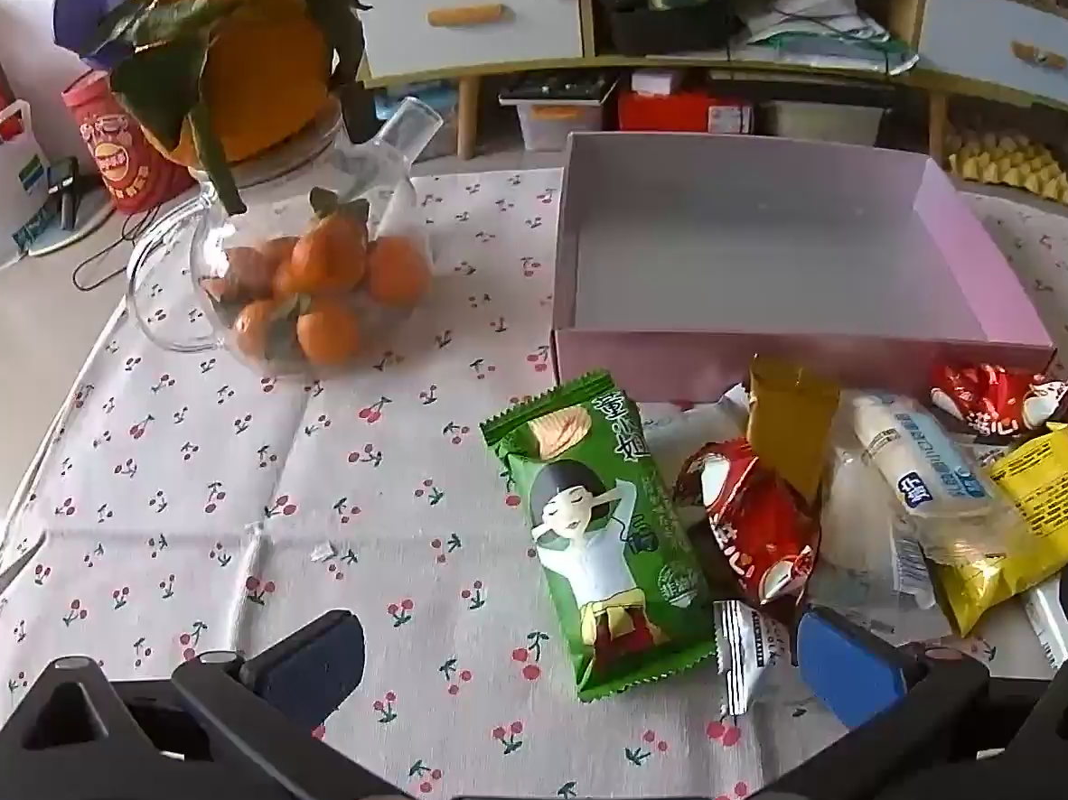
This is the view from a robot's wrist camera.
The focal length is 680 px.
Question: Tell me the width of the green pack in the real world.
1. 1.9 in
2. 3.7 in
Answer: 1.

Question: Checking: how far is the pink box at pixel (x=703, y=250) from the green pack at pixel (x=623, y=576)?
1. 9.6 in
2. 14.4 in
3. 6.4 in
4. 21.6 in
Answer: 1.

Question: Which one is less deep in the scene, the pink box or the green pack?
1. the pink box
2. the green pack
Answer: 2.

